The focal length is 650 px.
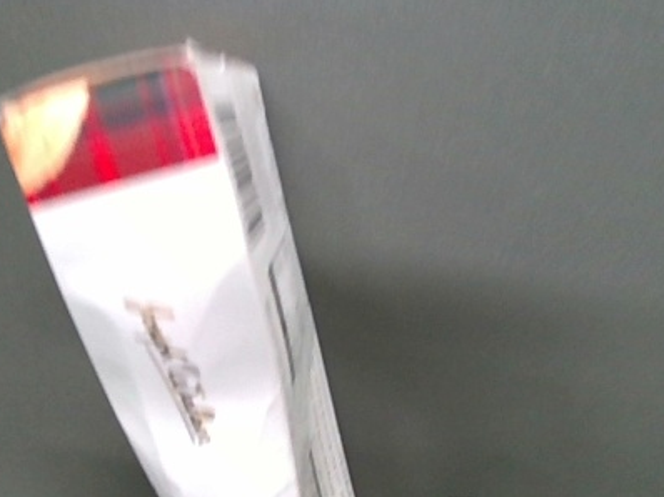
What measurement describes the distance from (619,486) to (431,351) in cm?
8.3

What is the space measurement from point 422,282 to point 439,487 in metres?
0.078

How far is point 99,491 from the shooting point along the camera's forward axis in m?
0.240

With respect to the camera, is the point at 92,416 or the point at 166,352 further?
the point at 92,416

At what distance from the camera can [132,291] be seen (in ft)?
0.406

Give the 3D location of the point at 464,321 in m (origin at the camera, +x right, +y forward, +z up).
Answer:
(0.044, 0.217, -0.025)

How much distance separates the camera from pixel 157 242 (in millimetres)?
122

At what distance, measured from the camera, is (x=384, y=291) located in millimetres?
216

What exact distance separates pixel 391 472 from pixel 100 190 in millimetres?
159

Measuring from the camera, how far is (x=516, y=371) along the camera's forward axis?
0.722 ft

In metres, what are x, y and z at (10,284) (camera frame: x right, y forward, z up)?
(-0.114, 0.223, -0.013)

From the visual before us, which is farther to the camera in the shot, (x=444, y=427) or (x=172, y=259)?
(x=444, y=427)

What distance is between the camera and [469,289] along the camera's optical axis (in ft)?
0.705

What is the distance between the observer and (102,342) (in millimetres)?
129

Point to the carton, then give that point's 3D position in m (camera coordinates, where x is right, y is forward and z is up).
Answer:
(201, 387), at (-0.027, 0.131, -0.029)

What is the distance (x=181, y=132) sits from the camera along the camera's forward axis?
4.71 inches

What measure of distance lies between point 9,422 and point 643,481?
0.233 m
